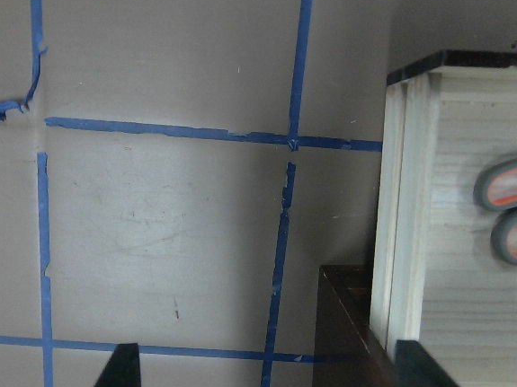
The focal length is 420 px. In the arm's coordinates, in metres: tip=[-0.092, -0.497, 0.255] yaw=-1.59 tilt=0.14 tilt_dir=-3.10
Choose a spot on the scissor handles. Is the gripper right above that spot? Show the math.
Scissor handles: at (503, 185)
Going straight down, the gripper lands at: (241, 196)
Offset right in the picture ≈ 0.185 m
Offset up in the picture ≈ 0.034 m
Picture right, in the arm's axes = (cos(yaw), sin(yaw)) = (cos(-1.59), sin(-1.59)) = (-0.019, -1.000)
Picture up, in the arm's axes = (-sin(yaw), cos(yaw)) = (1.000, -0.019)
Move = offset right × picture right + offset up × picture up = 0.185 × (-0.019, -1.000) + 0.034 × (1.000, -0.019) = (0.030, -0.186) m
Target = tip + move = (-0.092, -0.497) + (0.030, -0.186) = (-0.062, -0.683) m
Distance to move = √(0.030² + (-0.186)²) = 0.188 m
Lined up (within 0.02 m)? 0.188 ≥ 0.02, so no
